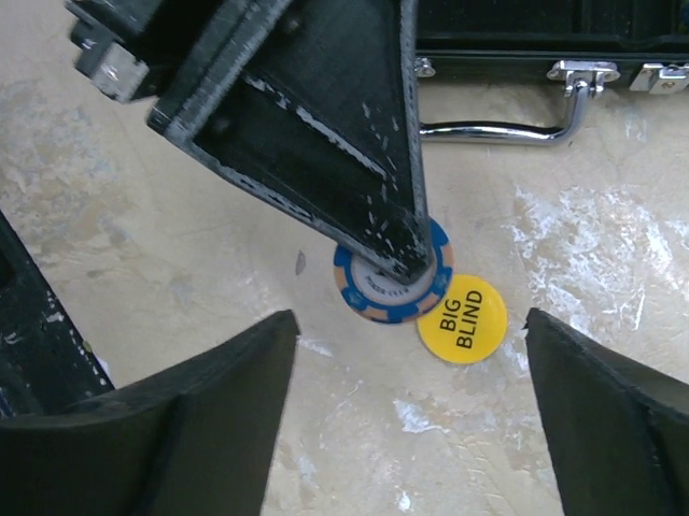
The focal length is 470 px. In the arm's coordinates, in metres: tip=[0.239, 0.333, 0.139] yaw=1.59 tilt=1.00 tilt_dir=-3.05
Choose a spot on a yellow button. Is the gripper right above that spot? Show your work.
Yellow button: at (462, 328)
Going straight down, the gripper lands at: (431, 349)
Error right in the image: about 0.017 m
Error up in the image: about 0.012 m
Image right, in the arm's axes = (cos(yaw), sin(yaw)) = (cos(1.59), sin(1.59)) = (-0.019, 1.000)
Image up, in the arm's axes = (-sin(yaw), cos(yaw)) = (-1.000, -0.019)
Move = error right * image right + error up * image up = 0.017 * (-0.019, 1.000) + 0.012 * (-1.000, -0.019) = (-0.012, 0.017) m
Goal = tip + move = (0.239, 0.333) + (-0.012, 0.017) = (0.227, 0.350) m
Distance to move = sqrt((-0.012)^2 + 0.017^2) = 0.021 m
Lined up (within 0.02 m)? 0.021 >= 0.02, so no
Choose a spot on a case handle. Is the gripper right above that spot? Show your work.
Case handle: at (586, 74)
Going straight down, the gripper lands at: (431, 349)
Error right in the image: about 0.084 m
Error up in the image: about 0.137 m
Image right, in the arm's axes = (cos(yaw), sin(yaw)) = (cos(1.59), sin(1.59)) = (-0.019, 1.000)
Image up, in the arm's axes = (-sin(yaw), cos(yaw)) = (-1.000, -0.019)
Move = error right * image right + error up * image up = 0.084 * (-0.019, 1.000) + 0.137 * (-1.000, -0.019) = (-0.139, 0.081) m
Goal = tip + move = (0.239, 0.333) + (-0.139, 0.081) = (0.100, 0.414) m
Distance to move = sqrt((-0.139)^2 + 0.081^2) = 0.161 m
Lined up (within 0.02 m)? 0.161 >= 0.02, so no
